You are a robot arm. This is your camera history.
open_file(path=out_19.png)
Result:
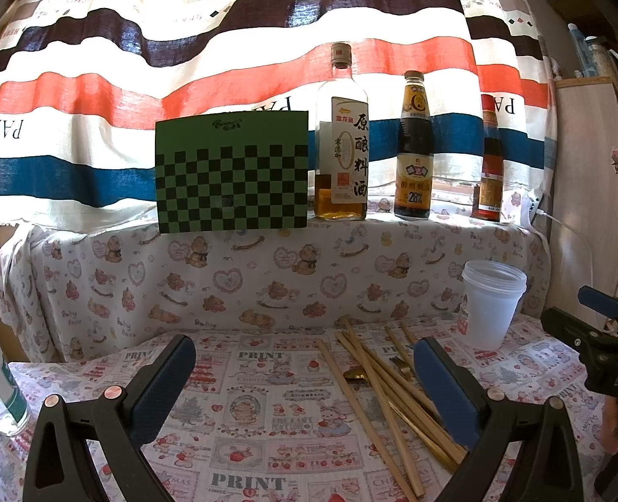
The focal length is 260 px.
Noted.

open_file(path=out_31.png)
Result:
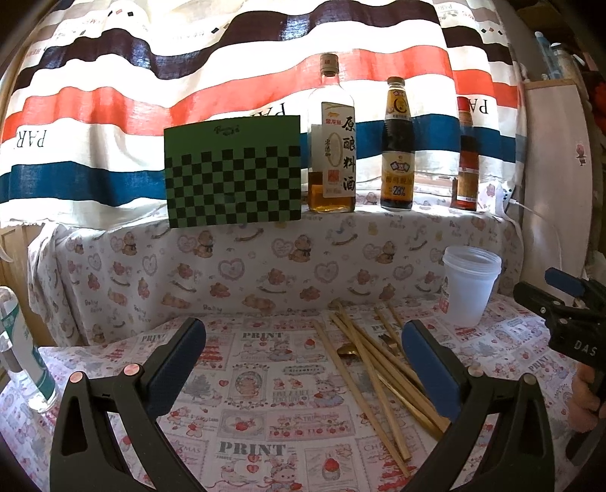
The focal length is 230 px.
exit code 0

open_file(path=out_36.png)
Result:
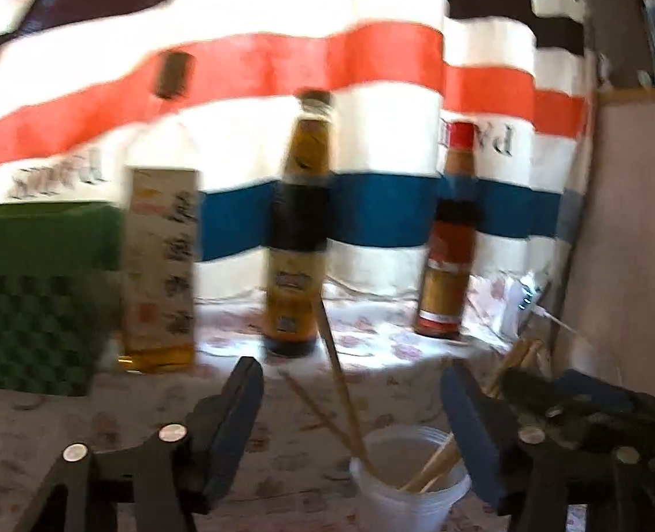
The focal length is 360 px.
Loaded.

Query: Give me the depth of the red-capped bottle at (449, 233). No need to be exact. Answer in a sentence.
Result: I'd say 0.38m.
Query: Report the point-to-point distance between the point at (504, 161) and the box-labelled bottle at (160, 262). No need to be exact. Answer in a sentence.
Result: They're about 0.36m apart.
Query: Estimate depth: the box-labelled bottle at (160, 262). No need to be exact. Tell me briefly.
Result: 0.25m.
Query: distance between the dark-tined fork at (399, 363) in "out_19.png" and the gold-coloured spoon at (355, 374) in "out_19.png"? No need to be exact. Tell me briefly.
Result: ~0.06m
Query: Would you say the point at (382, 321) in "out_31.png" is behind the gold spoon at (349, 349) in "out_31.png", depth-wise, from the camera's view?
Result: Yes.
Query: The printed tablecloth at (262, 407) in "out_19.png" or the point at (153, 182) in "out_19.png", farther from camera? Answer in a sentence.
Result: My answer is the point at (153, 182) in "out_19.png".
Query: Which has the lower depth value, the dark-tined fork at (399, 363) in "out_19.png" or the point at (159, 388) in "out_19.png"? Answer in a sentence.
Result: The closer one is the point at (159, 388) in "out_19.png".
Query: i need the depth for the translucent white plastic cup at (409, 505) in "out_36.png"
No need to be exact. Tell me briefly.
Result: 0.21m, roughly.
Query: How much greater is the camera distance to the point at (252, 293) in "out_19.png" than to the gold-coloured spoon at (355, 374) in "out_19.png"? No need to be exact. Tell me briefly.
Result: Something like 0.06m.
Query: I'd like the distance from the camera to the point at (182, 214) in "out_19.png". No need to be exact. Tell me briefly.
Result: 0.27m from the camera.
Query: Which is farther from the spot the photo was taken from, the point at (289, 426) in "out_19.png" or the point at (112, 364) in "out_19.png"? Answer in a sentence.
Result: That would be the point at (112, 364) in "out_19.png".
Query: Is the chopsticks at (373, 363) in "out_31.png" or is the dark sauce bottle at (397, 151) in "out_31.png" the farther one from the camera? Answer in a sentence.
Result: The dark sauce bottle is the more distant one.
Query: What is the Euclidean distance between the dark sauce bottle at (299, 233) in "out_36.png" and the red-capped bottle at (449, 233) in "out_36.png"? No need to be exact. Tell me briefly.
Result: Estimated: 0.18m.
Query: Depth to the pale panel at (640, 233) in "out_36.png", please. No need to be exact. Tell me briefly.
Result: Close to 0.30m.
